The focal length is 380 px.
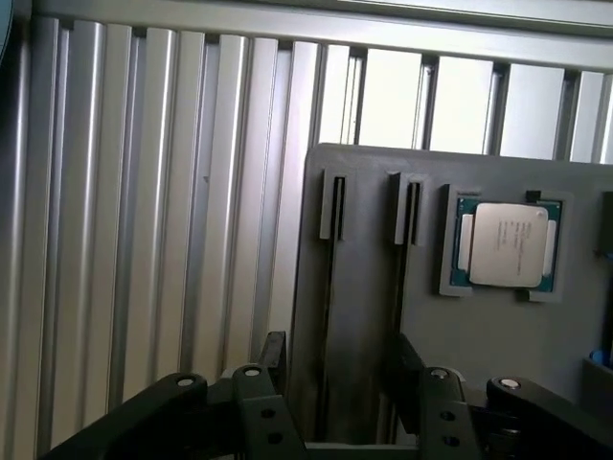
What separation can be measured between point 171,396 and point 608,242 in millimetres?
223

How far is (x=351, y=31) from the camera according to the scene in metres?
0.205

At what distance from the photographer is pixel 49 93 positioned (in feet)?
0.680

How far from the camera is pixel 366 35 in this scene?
20.5 cm

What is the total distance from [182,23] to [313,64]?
7.5 cm

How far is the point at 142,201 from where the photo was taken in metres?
0.211

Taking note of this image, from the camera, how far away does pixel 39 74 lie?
206mm

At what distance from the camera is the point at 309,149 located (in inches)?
8.14

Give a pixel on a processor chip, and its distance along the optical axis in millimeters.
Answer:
[507, 245], 190 millimeters

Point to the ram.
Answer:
[329, 306]

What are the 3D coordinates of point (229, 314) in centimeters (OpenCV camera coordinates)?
(-4.3, 4.6, 21.5)

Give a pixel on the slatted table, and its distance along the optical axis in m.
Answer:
(143,240), 0.212 m

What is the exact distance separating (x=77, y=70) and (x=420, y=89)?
0.191 meters

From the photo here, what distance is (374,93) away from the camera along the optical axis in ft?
0.679

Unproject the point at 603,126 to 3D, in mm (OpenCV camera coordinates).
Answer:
(167, -60, 208)

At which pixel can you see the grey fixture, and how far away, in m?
(499, 364), 0.208 m

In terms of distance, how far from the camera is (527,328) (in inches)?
8.13

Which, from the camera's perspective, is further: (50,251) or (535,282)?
(50,251)

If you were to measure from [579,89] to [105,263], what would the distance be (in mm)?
283
